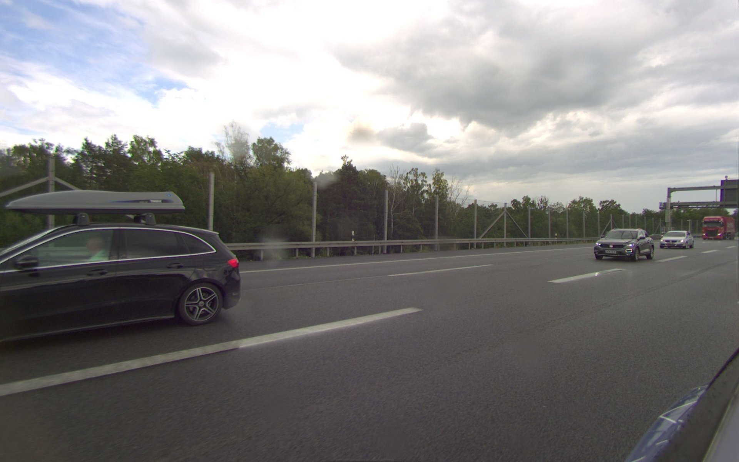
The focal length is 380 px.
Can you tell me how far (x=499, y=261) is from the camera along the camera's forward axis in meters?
16.4

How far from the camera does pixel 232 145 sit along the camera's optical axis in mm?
44738

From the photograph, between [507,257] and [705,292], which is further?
[507,257]

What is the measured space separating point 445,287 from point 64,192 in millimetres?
59450

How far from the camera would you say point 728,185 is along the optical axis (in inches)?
2931

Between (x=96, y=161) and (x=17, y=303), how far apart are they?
162 ft

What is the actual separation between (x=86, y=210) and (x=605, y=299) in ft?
31.0

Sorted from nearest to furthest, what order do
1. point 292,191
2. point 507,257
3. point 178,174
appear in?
point 507,257
point 292,191
point 178,174

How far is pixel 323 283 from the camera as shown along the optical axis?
32.4 ft

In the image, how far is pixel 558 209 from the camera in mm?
47549

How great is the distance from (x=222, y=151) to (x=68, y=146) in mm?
16817

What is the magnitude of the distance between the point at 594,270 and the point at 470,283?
6076 millimetres

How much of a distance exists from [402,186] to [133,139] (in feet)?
144

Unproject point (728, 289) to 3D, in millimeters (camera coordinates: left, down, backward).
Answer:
(-8924, 1492, -9385)

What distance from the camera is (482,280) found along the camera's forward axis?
1061 centimetres

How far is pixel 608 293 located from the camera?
28.5 feet

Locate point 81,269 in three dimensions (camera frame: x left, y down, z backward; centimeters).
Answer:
(359, 53, -485)

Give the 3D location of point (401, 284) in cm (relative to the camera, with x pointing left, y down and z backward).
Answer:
(-96, 143, -984)

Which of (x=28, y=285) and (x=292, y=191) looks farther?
(x=292, y=191)

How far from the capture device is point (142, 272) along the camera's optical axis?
5295 millimetres

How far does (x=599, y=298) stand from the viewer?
7.98 meters

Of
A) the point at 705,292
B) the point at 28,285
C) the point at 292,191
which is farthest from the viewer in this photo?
the point at 292,191

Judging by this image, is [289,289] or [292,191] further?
[292,191]
